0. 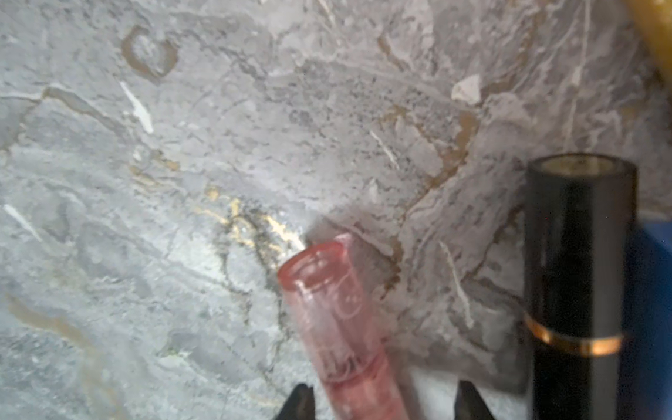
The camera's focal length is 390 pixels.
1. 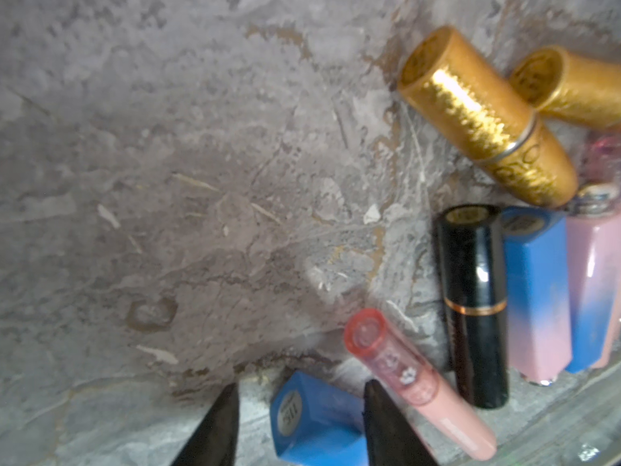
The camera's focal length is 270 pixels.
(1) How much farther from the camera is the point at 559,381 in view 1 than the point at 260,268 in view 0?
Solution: 0.049 m
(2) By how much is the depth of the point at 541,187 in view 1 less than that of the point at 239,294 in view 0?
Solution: 0.029 m
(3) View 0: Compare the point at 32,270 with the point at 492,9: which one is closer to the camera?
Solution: the point at 492,9
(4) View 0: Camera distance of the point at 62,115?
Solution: about 0.114 m
